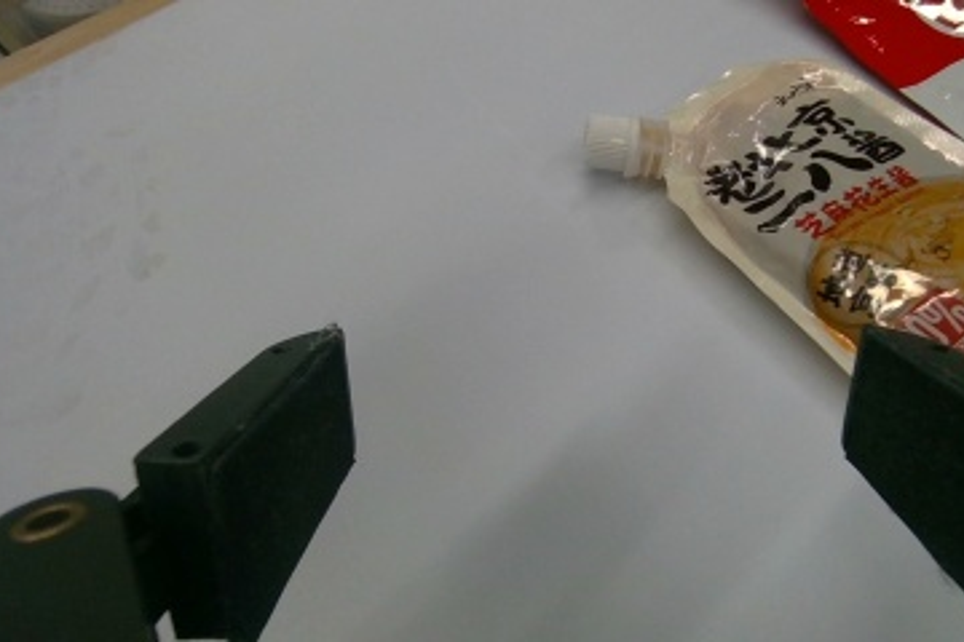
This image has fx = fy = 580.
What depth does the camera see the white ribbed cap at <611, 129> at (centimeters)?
18.8
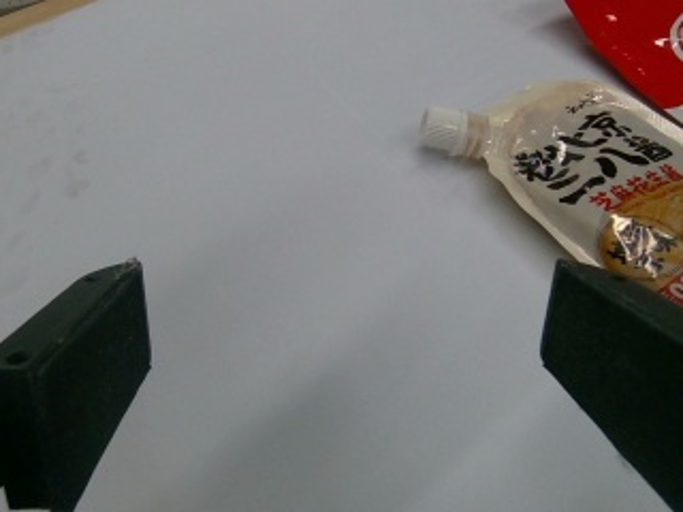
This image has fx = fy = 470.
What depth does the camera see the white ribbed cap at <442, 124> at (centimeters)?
19.7
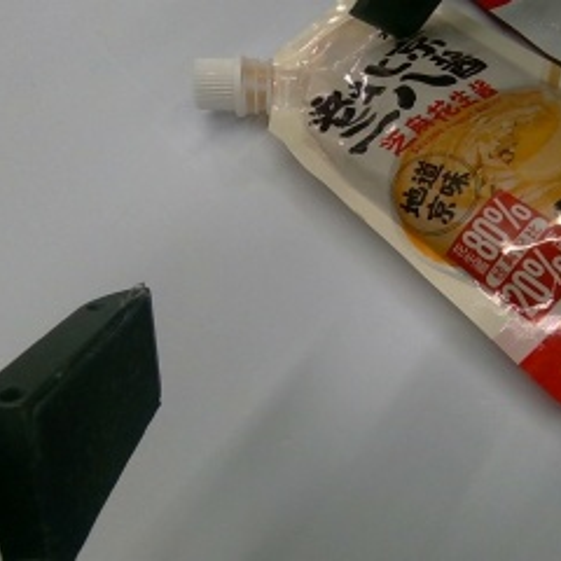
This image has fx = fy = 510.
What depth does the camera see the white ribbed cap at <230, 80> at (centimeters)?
17.1
